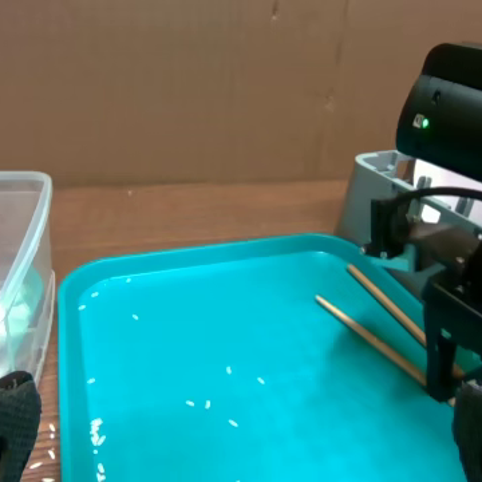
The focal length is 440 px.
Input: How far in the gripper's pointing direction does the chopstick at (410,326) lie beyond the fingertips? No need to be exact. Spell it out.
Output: Two hundred thirty-nine millimetres.
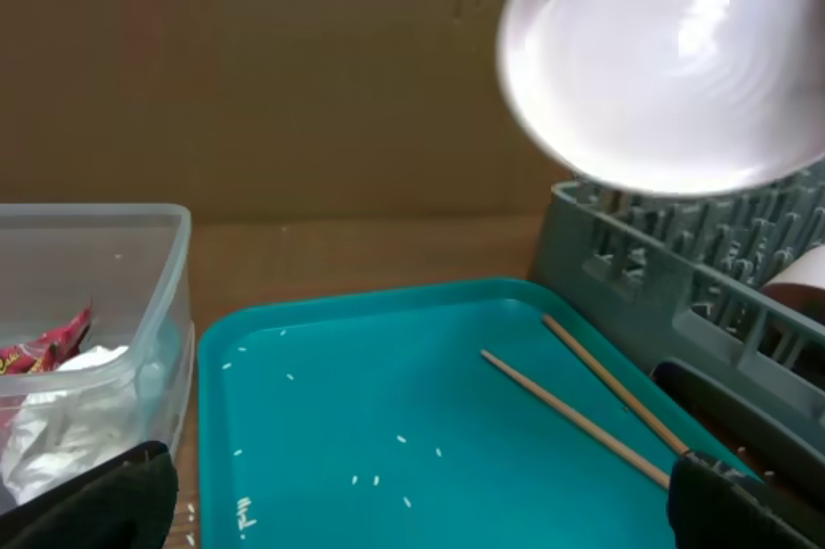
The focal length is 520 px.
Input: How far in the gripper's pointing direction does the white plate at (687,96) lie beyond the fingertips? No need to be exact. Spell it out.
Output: Two hundred ten millimetres.
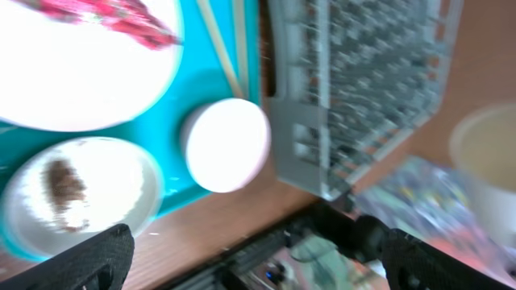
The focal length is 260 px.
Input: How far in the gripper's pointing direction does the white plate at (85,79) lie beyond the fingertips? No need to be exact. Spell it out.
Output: One hundred seventy-three millimetres.
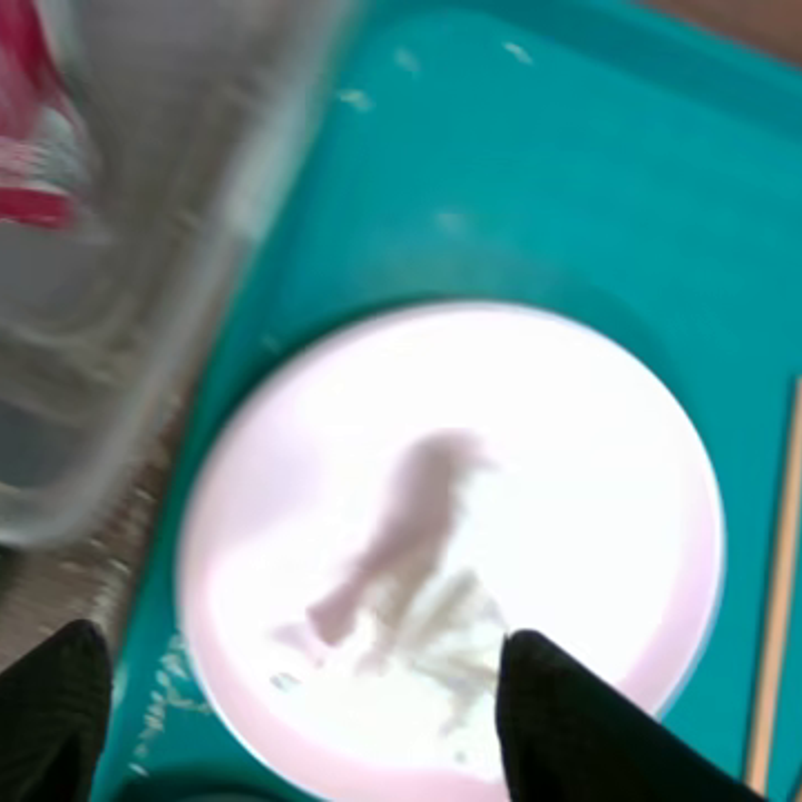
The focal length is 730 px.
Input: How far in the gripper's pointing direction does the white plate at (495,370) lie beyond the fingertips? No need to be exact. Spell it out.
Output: One hundred fifty-five millimetres.
